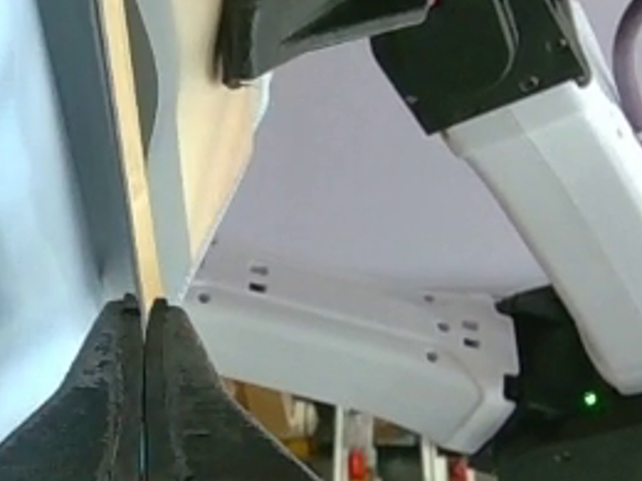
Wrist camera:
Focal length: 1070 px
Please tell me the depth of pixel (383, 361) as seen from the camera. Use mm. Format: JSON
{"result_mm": 499}
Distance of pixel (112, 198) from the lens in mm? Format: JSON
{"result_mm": 150}
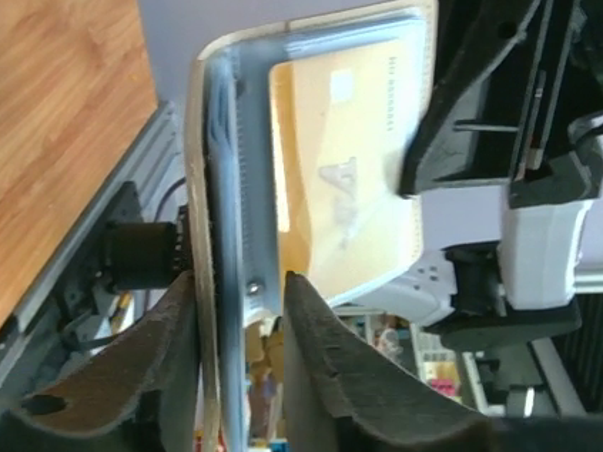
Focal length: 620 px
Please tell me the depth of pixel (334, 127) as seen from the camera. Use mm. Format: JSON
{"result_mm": 186}
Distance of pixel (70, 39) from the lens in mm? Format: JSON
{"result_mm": 508}
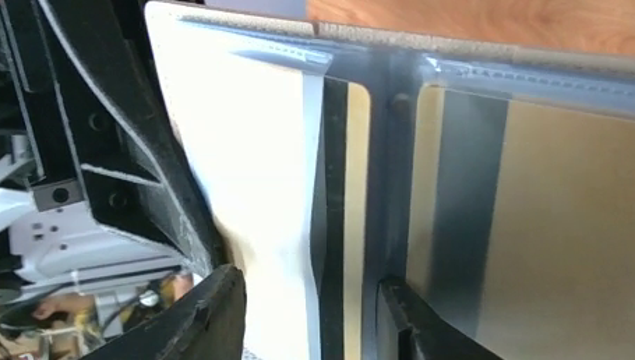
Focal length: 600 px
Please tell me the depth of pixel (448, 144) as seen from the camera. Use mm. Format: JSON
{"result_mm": 122}
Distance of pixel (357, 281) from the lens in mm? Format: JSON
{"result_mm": 140}
